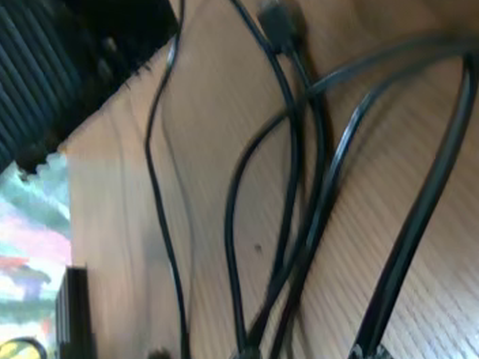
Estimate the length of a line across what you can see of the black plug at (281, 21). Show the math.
Actual size ≈ 2.0 cm
Endpoints: (262, 31), (299, 13)
Size in pixels = sqrt((299 - 262)^2 + (31 - 13)^2) = 41 px
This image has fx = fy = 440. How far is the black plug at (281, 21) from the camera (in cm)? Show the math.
Depth = focal length * actual size / size in pixels = 440 * 2.0 / 41 = 21.5 cm
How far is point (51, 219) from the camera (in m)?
0.908
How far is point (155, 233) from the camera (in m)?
0.332
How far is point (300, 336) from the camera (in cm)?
17.8
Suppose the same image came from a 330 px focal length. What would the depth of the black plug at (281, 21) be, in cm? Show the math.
Depth = focal length * actual size / size in pixels = 330 * 2.0 / 41 = 16.1 cm
